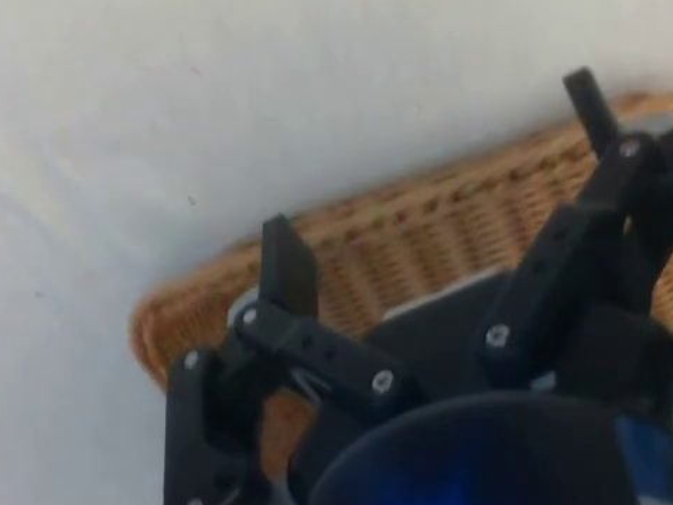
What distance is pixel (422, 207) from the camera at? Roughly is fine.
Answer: It's 36 centimeters away.
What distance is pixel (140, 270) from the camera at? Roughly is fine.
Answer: It's 47 centimeters away.
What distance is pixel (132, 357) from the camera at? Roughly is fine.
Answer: It's 50 centimeters away.
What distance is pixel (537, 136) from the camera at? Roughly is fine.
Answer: It's 39 centimeters away.
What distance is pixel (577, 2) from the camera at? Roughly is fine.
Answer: It's 38 centimeters away.
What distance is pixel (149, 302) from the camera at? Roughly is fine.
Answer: It's 40 centimeters away.
